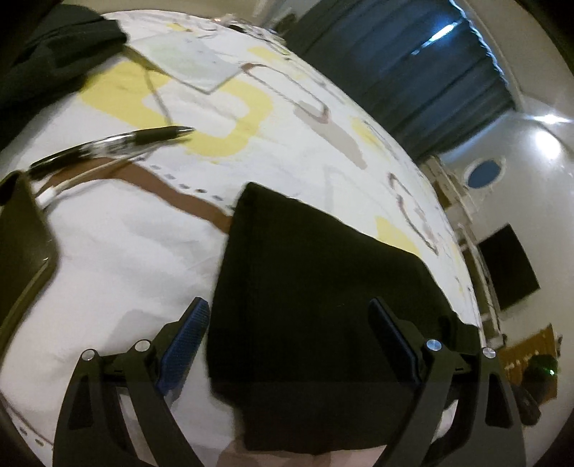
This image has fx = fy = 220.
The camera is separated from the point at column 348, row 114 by 727 mm.
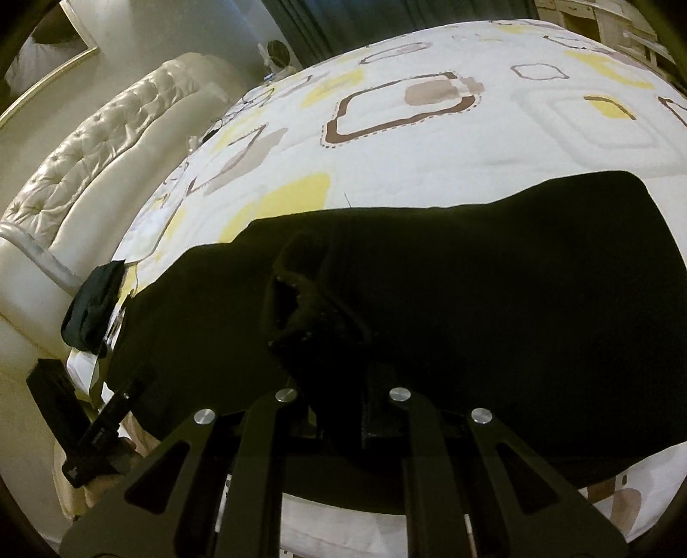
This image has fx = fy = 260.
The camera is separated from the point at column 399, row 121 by 308 mm.
